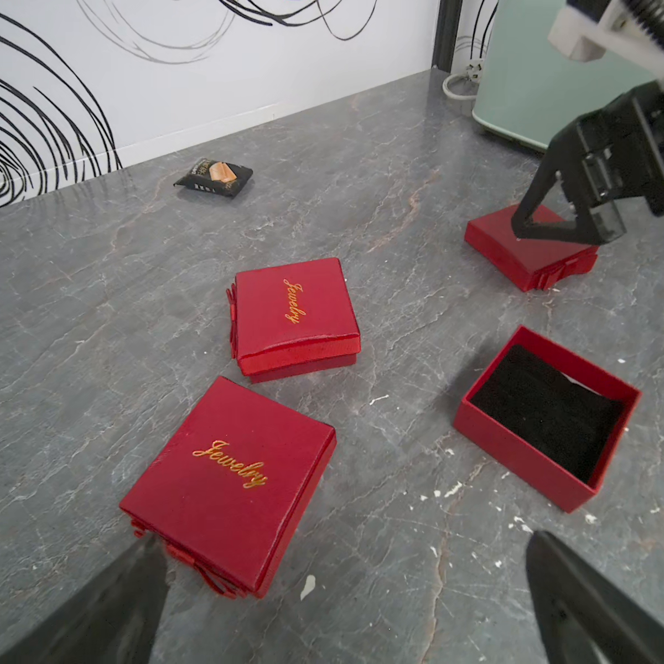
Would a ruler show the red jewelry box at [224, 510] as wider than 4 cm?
Yep.

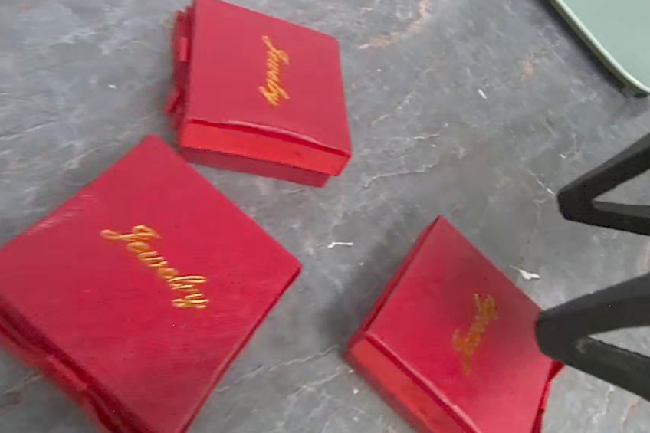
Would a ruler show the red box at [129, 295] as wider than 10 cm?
Nope.

